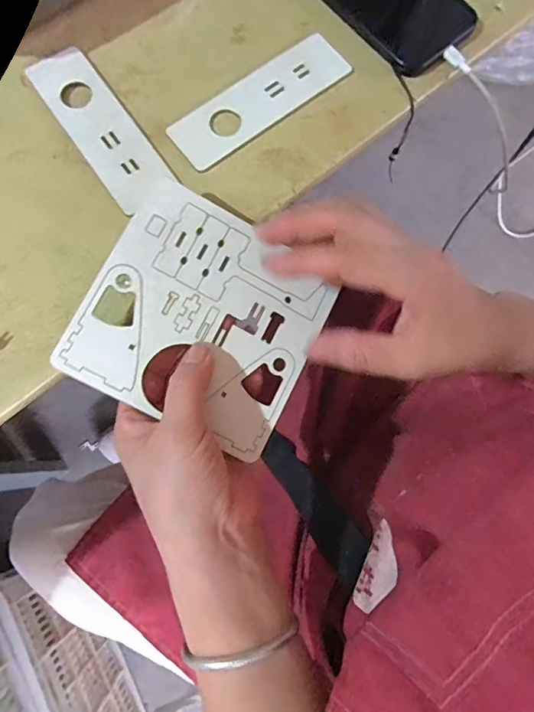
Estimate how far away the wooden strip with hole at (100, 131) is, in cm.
35.1
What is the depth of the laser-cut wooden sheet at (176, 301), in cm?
31.2
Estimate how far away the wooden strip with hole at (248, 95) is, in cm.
36.0
